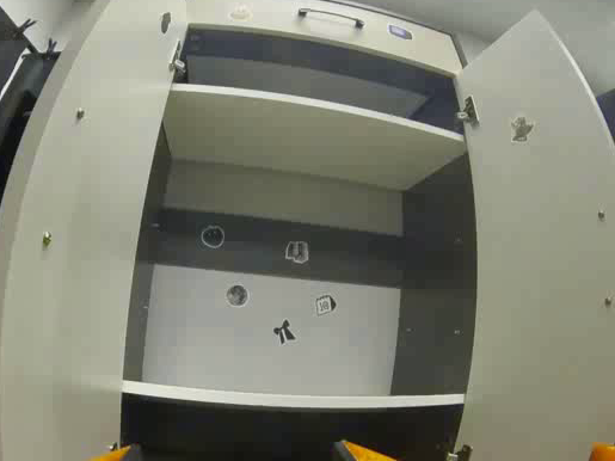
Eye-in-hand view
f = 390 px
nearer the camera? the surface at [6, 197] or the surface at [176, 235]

The surface at [6, 197].

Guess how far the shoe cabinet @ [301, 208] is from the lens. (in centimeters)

67.8 centimetres.

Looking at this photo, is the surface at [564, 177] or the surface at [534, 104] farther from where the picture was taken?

The surface at [534, 104].

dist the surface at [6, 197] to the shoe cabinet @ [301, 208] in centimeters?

54.5 centimetres.

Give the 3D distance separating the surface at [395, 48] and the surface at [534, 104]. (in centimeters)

31.6 centimetres.

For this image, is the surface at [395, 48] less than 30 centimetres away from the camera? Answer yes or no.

No.

